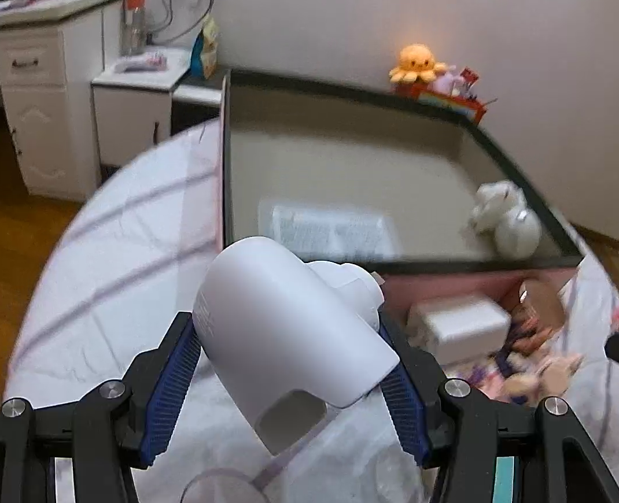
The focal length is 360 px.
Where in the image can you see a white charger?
(463,324)

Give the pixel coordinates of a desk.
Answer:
[0,21]

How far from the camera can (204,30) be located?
0.992 m

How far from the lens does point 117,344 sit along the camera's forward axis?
15.8 cm

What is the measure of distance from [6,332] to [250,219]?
96.9 cm

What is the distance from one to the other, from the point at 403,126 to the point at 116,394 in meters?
0.373

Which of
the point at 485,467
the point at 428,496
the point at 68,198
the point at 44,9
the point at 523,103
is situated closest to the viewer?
the point at 485,467

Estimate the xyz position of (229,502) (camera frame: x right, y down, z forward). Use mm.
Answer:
(-32, 109, 123)

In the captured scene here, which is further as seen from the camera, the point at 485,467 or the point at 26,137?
the point at 26,137

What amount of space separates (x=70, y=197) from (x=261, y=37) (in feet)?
3.080

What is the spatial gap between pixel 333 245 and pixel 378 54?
1292 millimetres

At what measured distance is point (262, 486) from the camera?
13.2cm

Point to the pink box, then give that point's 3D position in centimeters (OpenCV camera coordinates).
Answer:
[463,278], at (8.9, 1.6, 19.3)

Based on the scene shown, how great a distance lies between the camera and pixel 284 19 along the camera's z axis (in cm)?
112.0

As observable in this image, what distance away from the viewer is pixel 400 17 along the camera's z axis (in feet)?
3.606

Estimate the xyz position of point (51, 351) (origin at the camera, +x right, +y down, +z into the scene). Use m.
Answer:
(-0.131, 0.055, 0.143)

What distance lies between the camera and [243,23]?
1125 mm

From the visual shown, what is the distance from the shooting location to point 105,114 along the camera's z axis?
39.13 inches

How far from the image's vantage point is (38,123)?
84.2cm

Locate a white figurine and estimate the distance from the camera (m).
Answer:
(507,220), 0.263 m

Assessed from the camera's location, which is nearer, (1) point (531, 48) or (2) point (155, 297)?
(2) point (155, 297)
